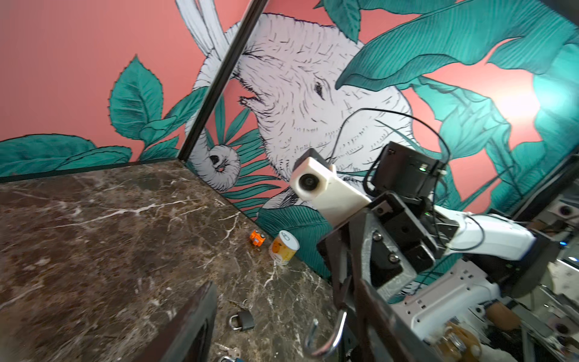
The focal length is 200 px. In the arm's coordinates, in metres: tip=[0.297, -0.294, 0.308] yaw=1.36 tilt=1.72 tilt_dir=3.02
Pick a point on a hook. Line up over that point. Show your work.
Hook: pixel (330, 346)
Where the gripper would land: below the picture
Gap right in the picture ≈ 0.040 m
Gap up in the picture ≈ 0.003 m
Picture right, in the arm's axes = (cos(yaw), sin(yaw)) = (cos(1.36), sin(1.36)) = (0.209, 0.978)
Picture up, in the arm's axes = (-sin(yaw), cos(yaw)) = (-0.978, 0.209)
Move = gap right · picture right + gap up · picture up = 0.040 · (0.209, 0.978) + 0.003 · (-0.978, 0.209) = (0.005, 0.040) m
Goal = tip + move = (0.297, -0.294) + (0.005, 0.040) = (0.302, -0.254) m
Length of the move = √(0.005² + 0.040²) = 0.040 m
Lined up already (within 0.02 m)? 0.040 ≥ 0.02, so no
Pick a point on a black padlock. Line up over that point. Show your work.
Black padlock: pixel (244, 317)
Where the gripper would land: below the picture
Gap right in the picture ≈ 0.090 m
Gap up in the picture ≈ 0.231 m
Picture right, in the arm's axes = (cos(yaw), sin(yaw)) = (cos(1.36), sin(1.36)) = (0.209, 0.978)
Picture up, in the arm's axes = (-sin(yaw), cos(yaw)) = (-0.978, 0.209)
Move = gap right · picture right + gap up · picture up = 0.090 · (0.209, 0.978) + 0.231 · (-0.978, 0.209) = (-0.207, 0.136) m
Goal = tip + move = (0.297, -0.294) + (-0.207, 0.136) = (0.090, -0.158) m
Length of the move = √((-0.207)² + 0.136²) = 0.248 m
Lined up already (within 0.02 m)? 0.248 ≥ 0.02, so no
